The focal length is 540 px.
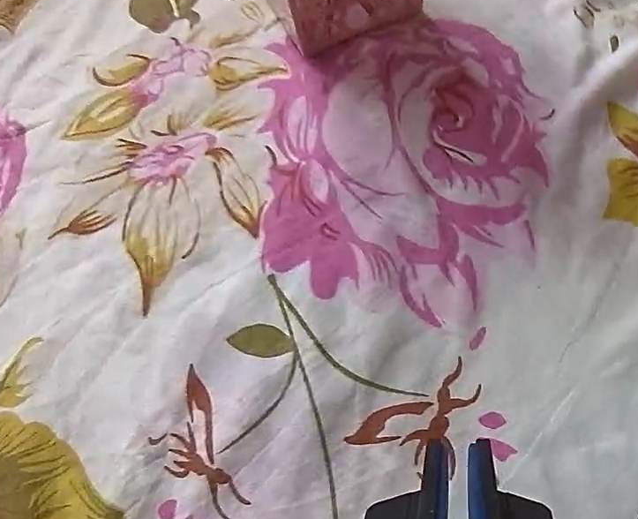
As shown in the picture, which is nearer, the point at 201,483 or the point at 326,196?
the point at 201,483

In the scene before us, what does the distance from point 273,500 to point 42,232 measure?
17.7cm

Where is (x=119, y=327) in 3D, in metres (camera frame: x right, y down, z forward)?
(-0.085, 0.026, 0.219)

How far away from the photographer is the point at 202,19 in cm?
29.5

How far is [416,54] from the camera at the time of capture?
0.25 meters

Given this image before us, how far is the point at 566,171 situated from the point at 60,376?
9.08 inches

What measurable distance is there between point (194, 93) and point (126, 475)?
182 mm

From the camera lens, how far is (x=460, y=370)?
18.1cm

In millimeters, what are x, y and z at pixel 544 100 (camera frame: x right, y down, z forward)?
(97, -74, 223)

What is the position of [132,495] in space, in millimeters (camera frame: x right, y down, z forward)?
(-75, 85, 185)

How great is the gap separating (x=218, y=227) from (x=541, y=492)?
16.2 cm

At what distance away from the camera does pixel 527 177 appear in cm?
20.7

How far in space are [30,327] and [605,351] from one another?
0.808 ft

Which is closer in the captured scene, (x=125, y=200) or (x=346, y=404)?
(x=346, y=404)

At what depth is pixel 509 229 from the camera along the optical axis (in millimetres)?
199

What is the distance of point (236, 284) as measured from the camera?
0.21m

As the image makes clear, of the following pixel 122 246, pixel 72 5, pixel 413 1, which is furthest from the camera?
pixel 72 5

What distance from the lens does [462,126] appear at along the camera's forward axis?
0.23m

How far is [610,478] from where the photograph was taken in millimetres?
151

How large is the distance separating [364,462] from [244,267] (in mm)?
89

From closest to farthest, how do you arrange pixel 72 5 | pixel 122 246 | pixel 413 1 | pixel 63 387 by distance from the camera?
pixel 63 387 → pixel 122 246 → pixel 413 1 → pixel 72 5

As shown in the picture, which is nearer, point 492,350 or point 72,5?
point 492,350

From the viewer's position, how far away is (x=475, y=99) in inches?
9.06
